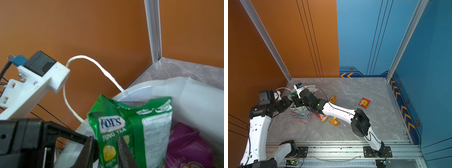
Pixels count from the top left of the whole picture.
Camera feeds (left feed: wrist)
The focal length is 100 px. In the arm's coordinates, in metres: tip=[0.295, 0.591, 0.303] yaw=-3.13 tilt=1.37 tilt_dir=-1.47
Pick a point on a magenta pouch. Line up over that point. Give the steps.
Magenta pouch: at (185, 148)
Spot straight below the gripper: (105, 141)
Gap right in the image: about 0.089 m
Gap up in the image: about 0.028 m, ignoring height (the point only appears below the landing spot because of the viewpoint)
Image right, in the arm's axes = (cos(yaw), sin(yaw)) = (cos(-3.13), sin(-3.13)) = (-1.000, -0.012)
Image up, in the arm's axes = (-sin(yaw), cos(yaw)) = (0.012, -1.000)
Move = gap right * image right + gap up * image up = 0.089 * (-1.000, -0.012) + 0.028 * (0.012, -1.000) = (-0.089, -0.029) m
Target = tip + move = (0.295, 0.591) + (-0.089, -0.029) = (0.206, 0.562) m
Length of the move = sqrt((-0.089)^2 + (-0.029)^2) = 0.094 m
Lined up to begin with (within 0.02 m)? 0.094 >= 0.02, so no
